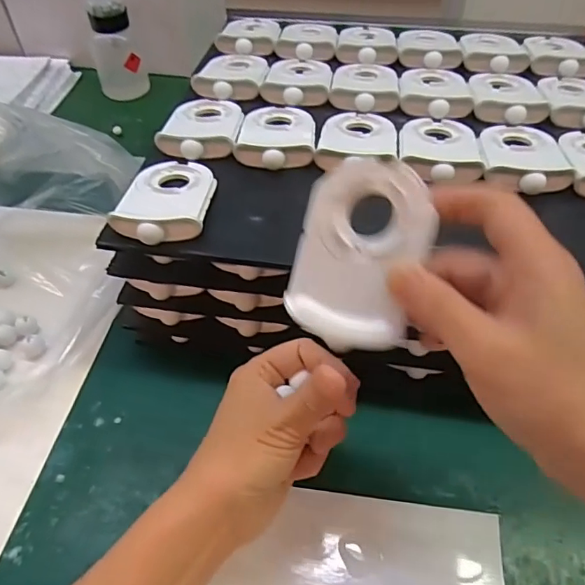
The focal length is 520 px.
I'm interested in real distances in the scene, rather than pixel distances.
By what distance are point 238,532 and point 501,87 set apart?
1.346ft

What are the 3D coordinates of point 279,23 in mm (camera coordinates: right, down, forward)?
(-14, -288, 555)

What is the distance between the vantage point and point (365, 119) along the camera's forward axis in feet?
1.37

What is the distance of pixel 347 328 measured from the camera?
0.807ft

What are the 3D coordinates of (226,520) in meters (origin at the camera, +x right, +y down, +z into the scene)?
(-0.033, 0.113, 0.258)

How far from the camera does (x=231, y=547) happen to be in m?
0.26

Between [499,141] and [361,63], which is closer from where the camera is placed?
[499,141]

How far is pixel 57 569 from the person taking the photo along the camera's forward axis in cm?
30.1

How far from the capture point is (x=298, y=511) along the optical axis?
0.32 meters

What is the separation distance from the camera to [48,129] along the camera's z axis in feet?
1.38

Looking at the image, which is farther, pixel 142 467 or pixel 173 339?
pixel 173 339

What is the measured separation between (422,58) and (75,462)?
44.6cm

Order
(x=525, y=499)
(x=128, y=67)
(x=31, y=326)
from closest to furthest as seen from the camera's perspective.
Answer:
(x=525, y=499) < (x=31, y=326) < (x=128, y=67)

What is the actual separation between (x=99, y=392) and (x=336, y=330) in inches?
8.71

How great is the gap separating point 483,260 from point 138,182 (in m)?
0.24

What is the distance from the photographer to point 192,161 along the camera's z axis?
38.1 cm

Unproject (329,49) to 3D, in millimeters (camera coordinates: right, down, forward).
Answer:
(36, -235, 500)

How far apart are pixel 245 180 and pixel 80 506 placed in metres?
0.24

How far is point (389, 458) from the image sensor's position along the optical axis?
13.49 inches

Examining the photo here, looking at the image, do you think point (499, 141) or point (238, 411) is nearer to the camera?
point (238, 411)

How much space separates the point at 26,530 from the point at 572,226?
0.39m

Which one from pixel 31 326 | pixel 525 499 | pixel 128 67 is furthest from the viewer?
pixel 128 67

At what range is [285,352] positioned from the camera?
30.5cm
